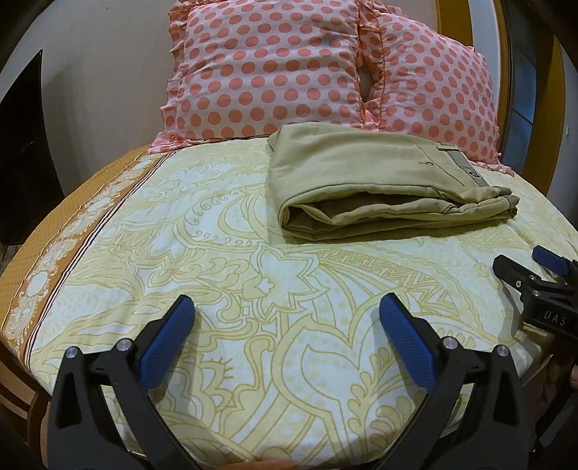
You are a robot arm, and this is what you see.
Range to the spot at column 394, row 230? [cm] 16.9
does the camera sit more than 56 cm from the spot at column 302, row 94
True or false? False.
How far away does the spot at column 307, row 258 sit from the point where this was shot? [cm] 14.6
